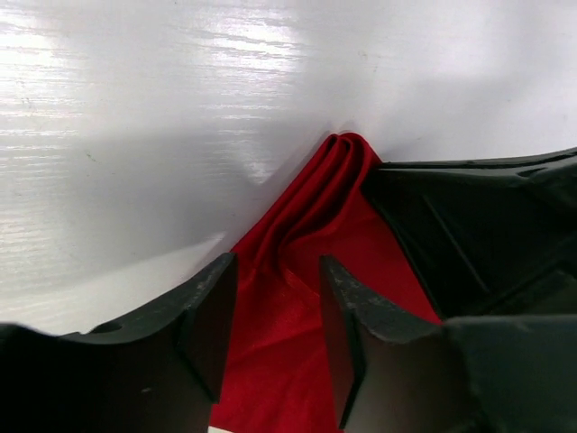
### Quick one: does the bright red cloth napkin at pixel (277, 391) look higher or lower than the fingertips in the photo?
lower

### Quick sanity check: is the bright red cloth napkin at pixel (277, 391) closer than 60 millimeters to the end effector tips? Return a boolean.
false

